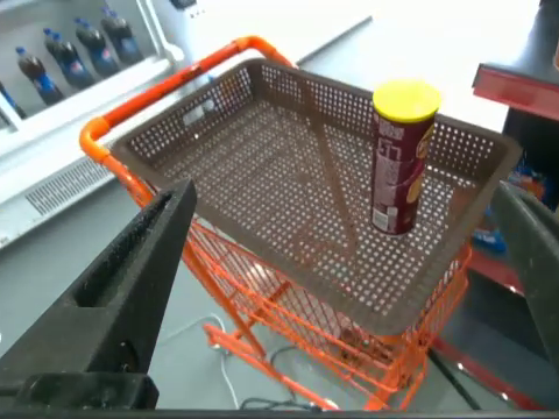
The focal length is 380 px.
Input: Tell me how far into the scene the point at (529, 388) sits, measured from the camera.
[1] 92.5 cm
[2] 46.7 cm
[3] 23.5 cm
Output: 1
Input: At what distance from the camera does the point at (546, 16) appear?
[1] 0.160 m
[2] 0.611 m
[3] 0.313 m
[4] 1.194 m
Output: 2
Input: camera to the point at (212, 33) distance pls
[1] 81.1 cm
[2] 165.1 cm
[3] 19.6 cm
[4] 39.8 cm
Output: 2
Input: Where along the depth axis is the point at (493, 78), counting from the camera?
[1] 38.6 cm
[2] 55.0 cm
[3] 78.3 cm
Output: 2
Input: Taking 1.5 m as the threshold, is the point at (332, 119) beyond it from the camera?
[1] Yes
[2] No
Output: 2
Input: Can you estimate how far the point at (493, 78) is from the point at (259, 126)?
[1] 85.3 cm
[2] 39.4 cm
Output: 2
